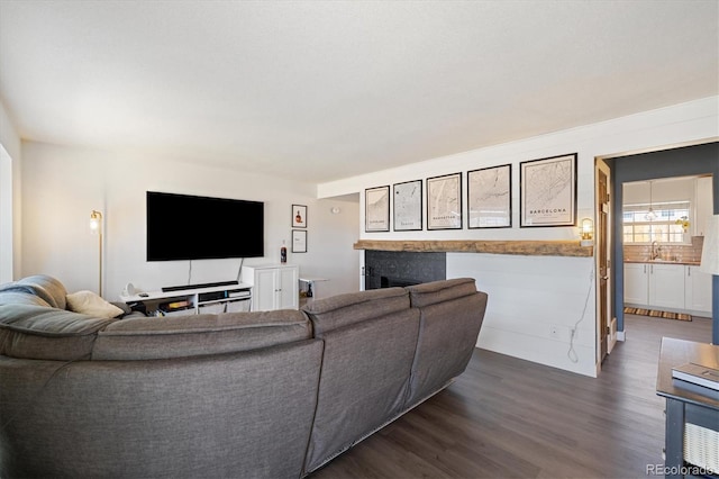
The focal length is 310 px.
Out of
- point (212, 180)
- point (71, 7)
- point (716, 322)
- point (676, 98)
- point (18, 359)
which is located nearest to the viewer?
point (18, 359)

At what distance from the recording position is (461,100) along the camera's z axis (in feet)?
7.99

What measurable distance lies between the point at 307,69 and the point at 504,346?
350 cm

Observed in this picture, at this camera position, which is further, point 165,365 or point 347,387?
point 347,387

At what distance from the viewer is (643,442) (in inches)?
76.2

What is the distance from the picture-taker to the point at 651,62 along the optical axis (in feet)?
6.28

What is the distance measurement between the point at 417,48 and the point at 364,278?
12.8 feet

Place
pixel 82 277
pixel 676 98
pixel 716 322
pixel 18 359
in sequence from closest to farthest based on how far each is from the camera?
pixel 18 359 → pixel 676 98 → pixel 716 322 → pixel 82 277

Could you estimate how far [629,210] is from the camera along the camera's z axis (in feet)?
20.4

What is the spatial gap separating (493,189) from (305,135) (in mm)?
2295

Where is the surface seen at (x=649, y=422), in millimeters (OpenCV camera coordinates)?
(2038, 1281, 2148)

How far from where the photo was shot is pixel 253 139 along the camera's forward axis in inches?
133

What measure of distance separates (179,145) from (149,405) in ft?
10.8

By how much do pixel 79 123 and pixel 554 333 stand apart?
515 cm

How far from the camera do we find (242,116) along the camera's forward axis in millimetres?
2723

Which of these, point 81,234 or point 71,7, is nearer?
point 71,7

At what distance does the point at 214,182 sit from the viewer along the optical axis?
4.71 metres

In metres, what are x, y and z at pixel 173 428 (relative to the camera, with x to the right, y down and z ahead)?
(-0.70, 0.71, 1.15)

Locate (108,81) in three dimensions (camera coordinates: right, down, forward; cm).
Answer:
(-174, -109, 212)

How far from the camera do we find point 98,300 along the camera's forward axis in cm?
297

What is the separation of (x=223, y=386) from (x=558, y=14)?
227 cm

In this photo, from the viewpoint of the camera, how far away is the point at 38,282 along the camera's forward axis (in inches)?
95.8

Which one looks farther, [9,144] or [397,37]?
[9,144]
